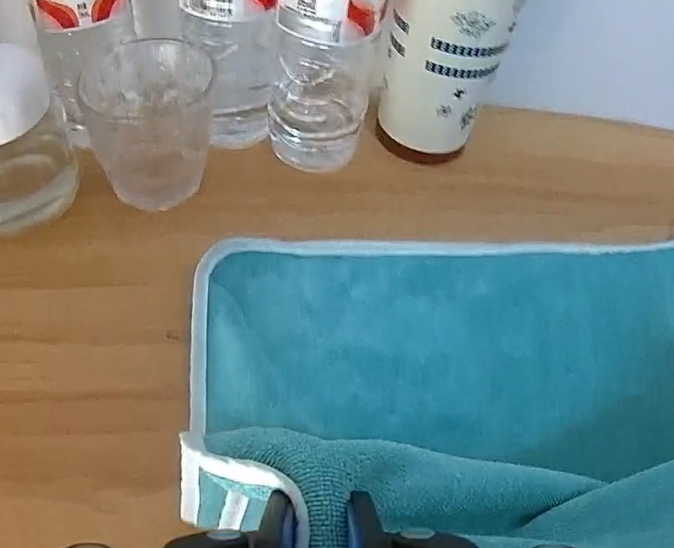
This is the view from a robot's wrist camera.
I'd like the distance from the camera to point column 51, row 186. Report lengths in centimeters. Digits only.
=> 35.6
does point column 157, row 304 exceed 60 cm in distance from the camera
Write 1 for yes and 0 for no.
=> 0
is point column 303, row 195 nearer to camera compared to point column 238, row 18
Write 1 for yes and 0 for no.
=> 0
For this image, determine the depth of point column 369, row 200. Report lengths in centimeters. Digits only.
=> 41.0
